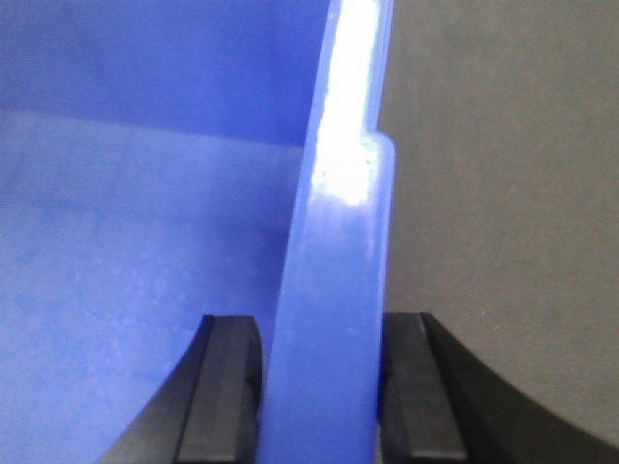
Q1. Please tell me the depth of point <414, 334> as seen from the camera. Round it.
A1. approximately 10 cm

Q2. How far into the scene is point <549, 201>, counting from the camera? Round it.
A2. approximately 47 cm

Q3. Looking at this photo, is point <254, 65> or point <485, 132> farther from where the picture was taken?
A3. point <485, 132>

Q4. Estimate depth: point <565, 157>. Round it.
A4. approximately 49 cm

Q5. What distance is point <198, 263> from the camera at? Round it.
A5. approximately 28 cm

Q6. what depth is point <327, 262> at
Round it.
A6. approximately 11 cm

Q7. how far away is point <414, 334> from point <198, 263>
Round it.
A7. approximately 20 cm

